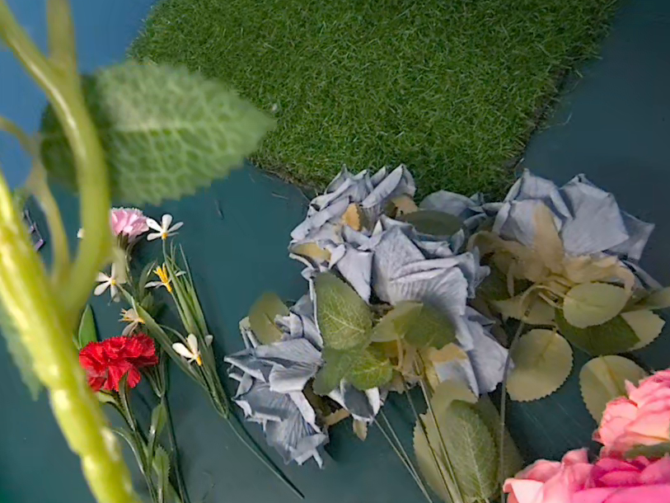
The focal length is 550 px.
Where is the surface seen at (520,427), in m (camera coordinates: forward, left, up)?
(0.378, -0.108, -0.101)

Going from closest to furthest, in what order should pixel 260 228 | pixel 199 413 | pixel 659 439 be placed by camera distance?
1. pixel 659 439
2. pixel 199 413
3. pixel 260 228

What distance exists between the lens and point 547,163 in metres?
0.46

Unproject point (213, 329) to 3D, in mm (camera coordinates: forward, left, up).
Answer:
(477, 109, -63)

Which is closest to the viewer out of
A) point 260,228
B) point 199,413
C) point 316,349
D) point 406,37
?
point 316,349

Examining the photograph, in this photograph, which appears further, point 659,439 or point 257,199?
point 257,199

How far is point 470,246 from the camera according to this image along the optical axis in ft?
1.23

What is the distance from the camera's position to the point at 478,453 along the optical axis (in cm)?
34.9

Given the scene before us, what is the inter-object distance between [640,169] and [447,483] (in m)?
0.24

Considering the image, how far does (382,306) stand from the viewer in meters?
0.32

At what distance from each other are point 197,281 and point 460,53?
298mm

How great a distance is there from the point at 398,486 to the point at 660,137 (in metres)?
0.29

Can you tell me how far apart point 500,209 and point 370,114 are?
19.6 centimetres

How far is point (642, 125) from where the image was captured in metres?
0.46

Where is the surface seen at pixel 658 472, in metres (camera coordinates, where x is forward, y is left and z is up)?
(0.298, -0.143, -0.095)

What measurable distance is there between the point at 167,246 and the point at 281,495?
251 millimetres

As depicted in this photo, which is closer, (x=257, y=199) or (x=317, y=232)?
(x=317, y=232)

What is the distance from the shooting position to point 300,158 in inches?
20.75

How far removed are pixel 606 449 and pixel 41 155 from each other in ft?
1.07

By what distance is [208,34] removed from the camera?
2.158 ft

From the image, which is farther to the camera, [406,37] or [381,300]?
[406,37]

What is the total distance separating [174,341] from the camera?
1.559ft

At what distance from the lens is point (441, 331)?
31.0 cm
